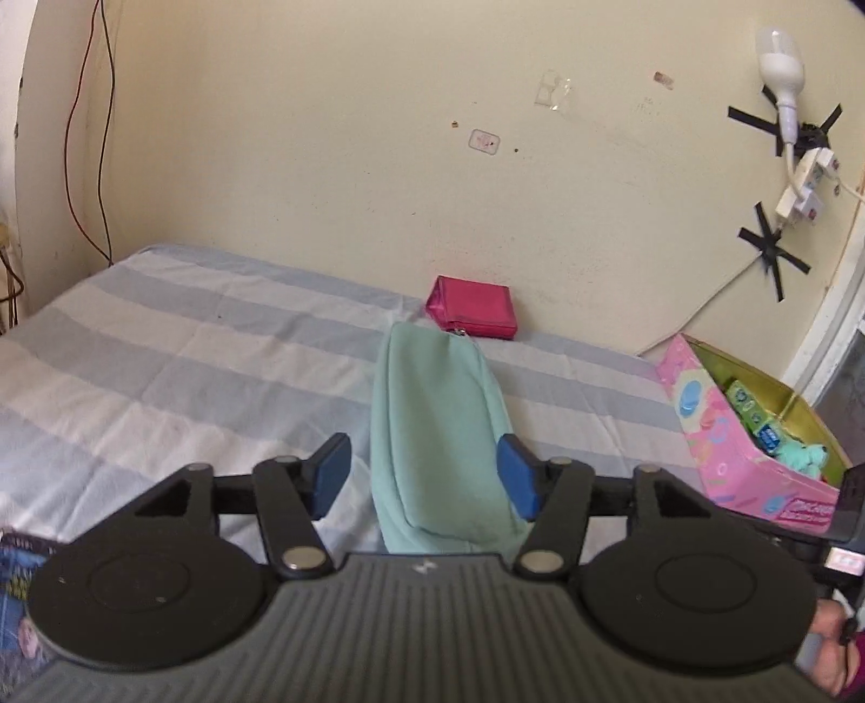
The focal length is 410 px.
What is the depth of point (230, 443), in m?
0.24
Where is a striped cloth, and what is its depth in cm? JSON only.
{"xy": [184, 355], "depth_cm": 29.2}
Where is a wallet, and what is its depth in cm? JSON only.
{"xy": [476, 309], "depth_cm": 46.1}
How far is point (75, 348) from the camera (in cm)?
25.0
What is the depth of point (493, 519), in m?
0.23
